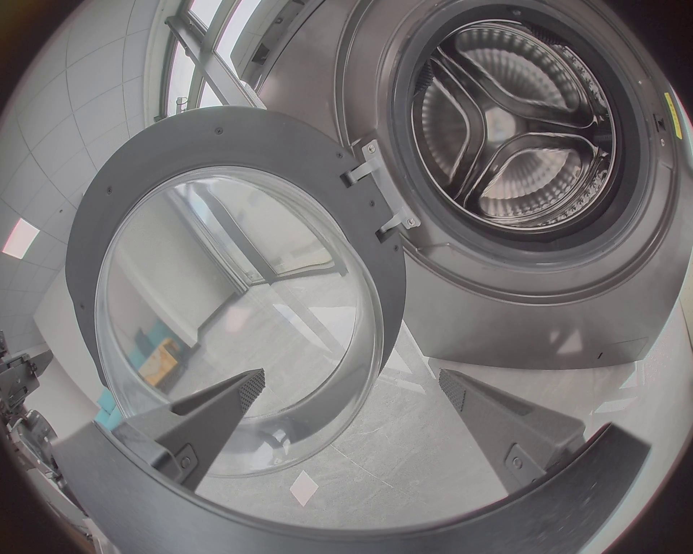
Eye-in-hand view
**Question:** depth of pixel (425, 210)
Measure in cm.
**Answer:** About 19.9 cm from the camera.

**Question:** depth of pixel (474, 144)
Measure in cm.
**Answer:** About 31.5 cm from the camera.

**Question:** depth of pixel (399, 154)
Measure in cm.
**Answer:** About 17.4 cm from the camera.

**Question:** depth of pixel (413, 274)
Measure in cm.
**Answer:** About 29.7 cm from the camera.

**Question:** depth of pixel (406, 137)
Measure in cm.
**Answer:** About 16.5 cm from the camera.

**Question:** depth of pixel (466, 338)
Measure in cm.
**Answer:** About 32.6 cm from the camera.

